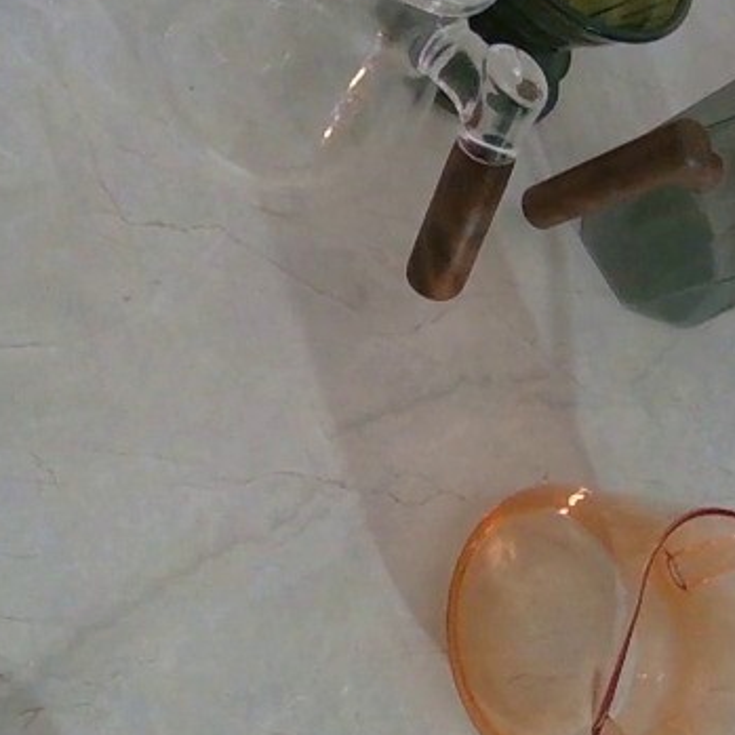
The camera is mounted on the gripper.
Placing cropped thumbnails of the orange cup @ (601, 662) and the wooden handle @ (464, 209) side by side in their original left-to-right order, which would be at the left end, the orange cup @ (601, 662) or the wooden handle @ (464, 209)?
the wooden handle
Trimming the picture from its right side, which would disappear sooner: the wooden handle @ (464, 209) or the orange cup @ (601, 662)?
the orange cup
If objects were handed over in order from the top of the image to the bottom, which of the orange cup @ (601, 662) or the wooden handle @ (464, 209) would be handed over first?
the wooden handle
